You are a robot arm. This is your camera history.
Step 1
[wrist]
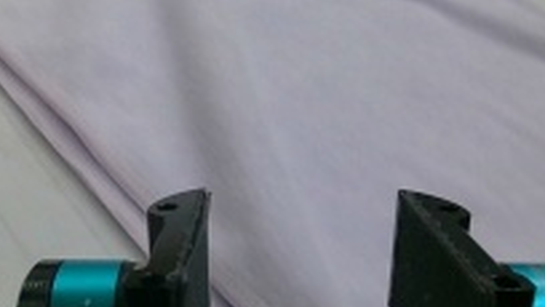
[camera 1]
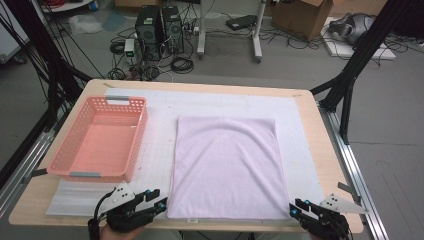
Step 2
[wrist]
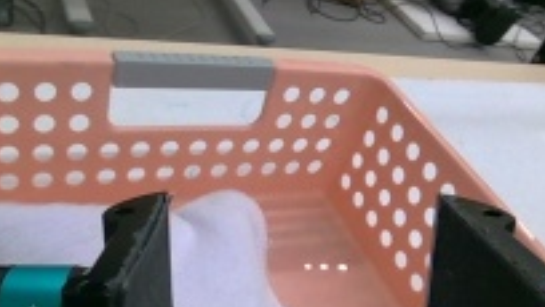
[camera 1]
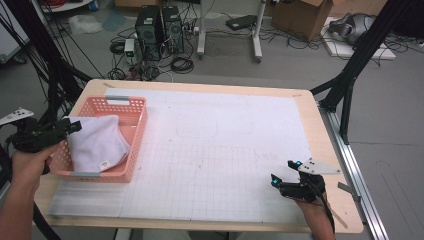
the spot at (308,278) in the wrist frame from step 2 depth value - 29.9cm
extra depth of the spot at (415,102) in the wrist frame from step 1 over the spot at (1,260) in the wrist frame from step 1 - 13.2cm
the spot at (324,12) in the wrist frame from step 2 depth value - 235.6cm
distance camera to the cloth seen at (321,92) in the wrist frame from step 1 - 26.4cm
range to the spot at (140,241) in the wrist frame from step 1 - 16.8cm
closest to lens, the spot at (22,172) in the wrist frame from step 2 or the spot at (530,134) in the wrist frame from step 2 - The spot at (22,172) in the wrist frame from step 2
